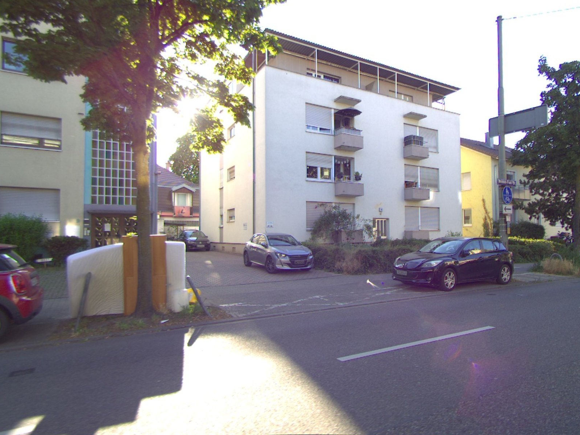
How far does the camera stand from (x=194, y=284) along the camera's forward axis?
10618mm

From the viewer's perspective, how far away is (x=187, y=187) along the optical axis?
38.0 m

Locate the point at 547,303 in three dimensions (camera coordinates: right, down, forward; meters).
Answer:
(5.43, 1.75, 7.19)

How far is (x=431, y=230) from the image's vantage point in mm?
25707

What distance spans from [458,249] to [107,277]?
8.91 meters

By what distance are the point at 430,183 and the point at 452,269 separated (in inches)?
689

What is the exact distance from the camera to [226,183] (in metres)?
25.7

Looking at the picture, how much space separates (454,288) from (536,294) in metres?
1.93

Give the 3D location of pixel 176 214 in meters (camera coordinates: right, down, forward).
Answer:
(-11.83, -0.26, 38.37)

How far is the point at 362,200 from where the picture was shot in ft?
74.8

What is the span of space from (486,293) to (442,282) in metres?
1.20

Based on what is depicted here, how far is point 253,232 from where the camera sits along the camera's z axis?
827 inches

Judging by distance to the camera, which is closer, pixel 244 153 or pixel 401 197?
pixel 244 153

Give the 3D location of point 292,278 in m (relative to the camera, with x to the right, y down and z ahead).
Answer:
(0.11, 1.93, 11.84)

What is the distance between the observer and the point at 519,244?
18925 millimetres

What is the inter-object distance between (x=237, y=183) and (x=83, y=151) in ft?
31.4

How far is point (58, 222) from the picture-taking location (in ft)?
49.0

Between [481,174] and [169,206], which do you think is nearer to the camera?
[481,174]

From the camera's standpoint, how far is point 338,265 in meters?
13.6

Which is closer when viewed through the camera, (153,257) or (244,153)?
(153,257)

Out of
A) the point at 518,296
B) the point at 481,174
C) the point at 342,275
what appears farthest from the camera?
the point at 481,174

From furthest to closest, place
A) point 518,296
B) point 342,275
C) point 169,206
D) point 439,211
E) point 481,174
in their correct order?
point 169,206, point 481,174, point 439,211, point 342,275, point 518,296

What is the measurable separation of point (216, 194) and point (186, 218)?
12.4 meters
